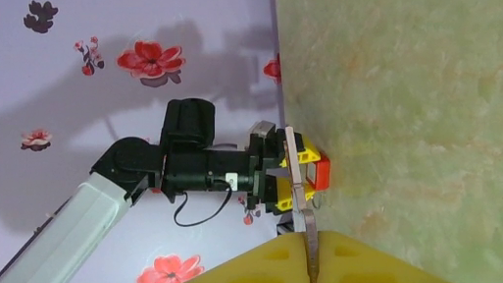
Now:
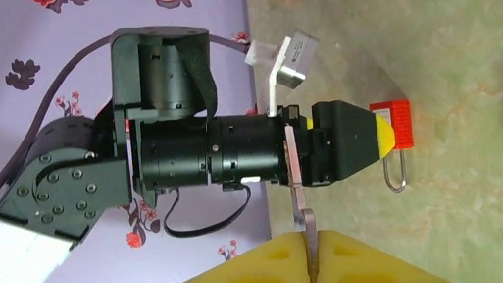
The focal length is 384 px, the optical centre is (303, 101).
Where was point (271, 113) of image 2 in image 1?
moved
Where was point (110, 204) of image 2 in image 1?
moved
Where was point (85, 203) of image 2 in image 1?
moved
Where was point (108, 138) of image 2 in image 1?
moved
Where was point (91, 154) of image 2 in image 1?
moved
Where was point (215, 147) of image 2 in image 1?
moved
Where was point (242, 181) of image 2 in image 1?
moved
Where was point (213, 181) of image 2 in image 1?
moved
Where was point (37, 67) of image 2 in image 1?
[55, 9]
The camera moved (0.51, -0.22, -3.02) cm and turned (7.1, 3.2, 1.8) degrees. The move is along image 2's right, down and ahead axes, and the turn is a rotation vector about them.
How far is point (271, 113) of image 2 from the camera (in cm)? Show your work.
In image 1: it moved, so can't triangulate
Depth ≈ 31.3 cm
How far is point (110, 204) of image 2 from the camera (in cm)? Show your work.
In image 1: it moved, so can't triangulate
Depth ≈ 25.8 cm
